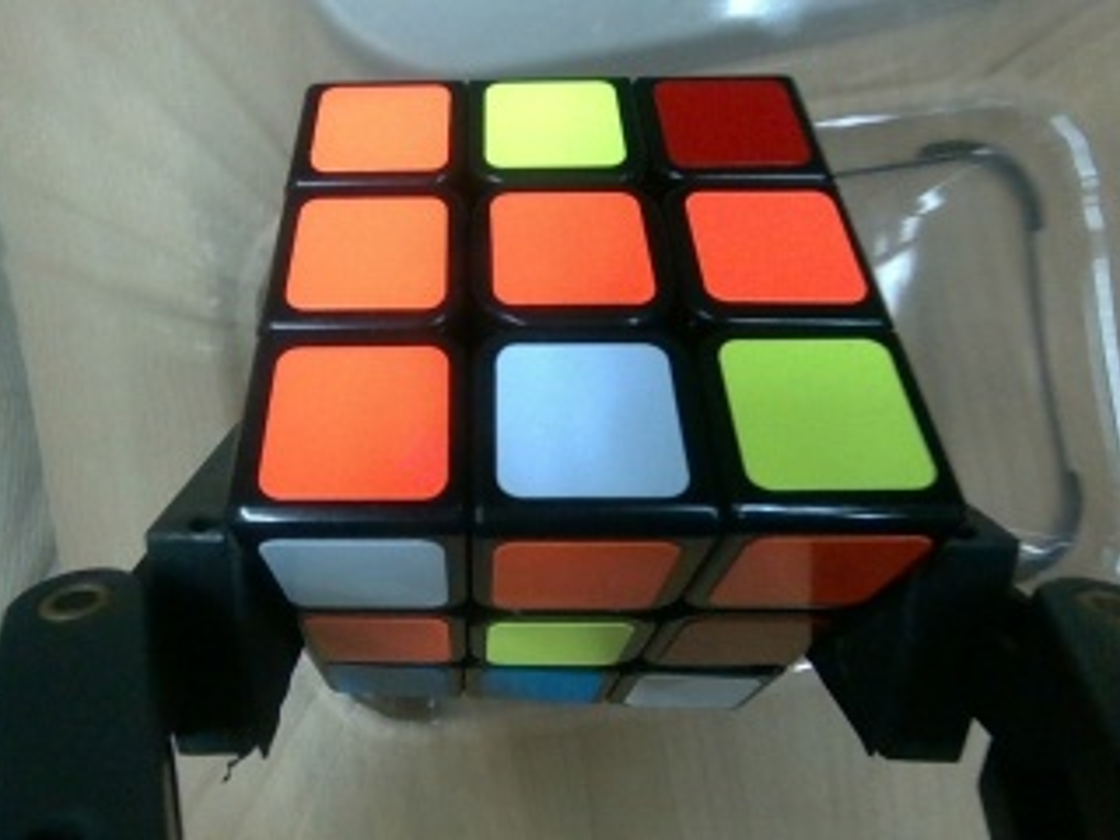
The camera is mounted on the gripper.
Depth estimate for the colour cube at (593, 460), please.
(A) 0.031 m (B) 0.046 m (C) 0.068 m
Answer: (C) 0.068 m
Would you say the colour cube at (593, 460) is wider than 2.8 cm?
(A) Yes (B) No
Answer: (A) Yes
